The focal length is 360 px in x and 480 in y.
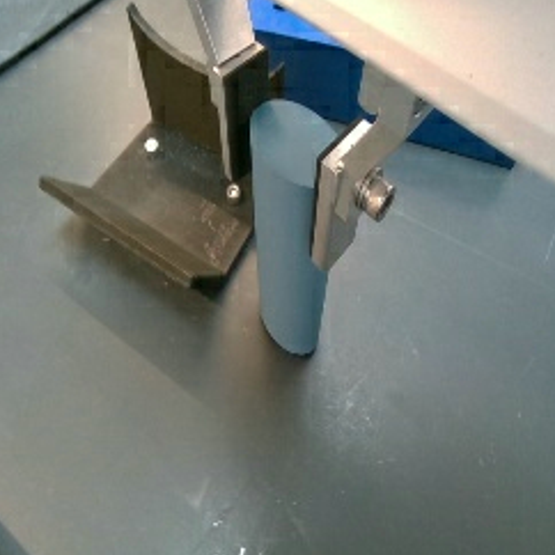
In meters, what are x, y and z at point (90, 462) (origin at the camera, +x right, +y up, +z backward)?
(-0.098, -0.073, -0.185)

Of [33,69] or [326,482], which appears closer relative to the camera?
[326,482]

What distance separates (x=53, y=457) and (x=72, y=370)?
1.45 inches

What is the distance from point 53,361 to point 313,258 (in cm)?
16.8

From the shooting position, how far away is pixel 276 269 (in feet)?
0.525

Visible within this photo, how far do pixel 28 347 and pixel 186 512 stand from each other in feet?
0.409

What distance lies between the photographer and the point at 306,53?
276 millimetres

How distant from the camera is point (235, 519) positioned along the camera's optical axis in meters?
0.175

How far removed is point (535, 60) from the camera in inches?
2.32

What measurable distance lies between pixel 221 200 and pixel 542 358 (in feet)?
0.706

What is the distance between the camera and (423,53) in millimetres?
66

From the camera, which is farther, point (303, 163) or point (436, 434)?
point (436, 434)

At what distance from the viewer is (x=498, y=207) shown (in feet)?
0.870

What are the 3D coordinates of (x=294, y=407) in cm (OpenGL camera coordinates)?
(0.9, -5.4, -19.9)

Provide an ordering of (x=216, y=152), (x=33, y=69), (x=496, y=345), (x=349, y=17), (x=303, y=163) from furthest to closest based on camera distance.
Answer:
(x=33, y=69) > (x=216, y=152) > (x=496, y=345) > (x=303, y=163) > (x=349, y=17)

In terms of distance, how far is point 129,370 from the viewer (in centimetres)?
20.7

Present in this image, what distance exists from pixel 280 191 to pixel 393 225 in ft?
0.494

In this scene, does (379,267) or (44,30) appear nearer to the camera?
(379,267)

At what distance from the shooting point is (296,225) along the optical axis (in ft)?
0.452

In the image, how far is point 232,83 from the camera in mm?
129

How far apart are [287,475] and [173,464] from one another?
60mm

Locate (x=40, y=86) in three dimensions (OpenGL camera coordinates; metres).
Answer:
(-0.222, 0.134, -0.323)

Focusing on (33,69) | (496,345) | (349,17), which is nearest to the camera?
(349,17)
